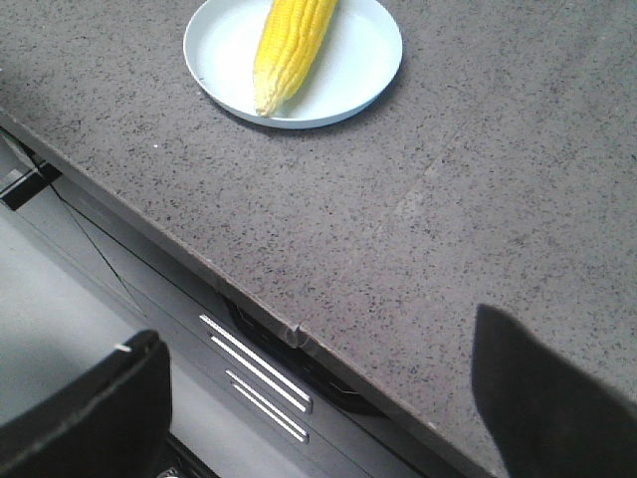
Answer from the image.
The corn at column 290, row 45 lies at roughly 0.377 m from the camera.
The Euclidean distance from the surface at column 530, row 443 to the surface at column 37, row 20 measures 0.515 m.
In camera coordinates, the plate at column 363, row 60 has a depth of 0.432 m.
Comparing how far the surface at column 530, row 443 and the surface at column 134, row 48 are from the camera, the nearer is the surface at column 530, row 443.
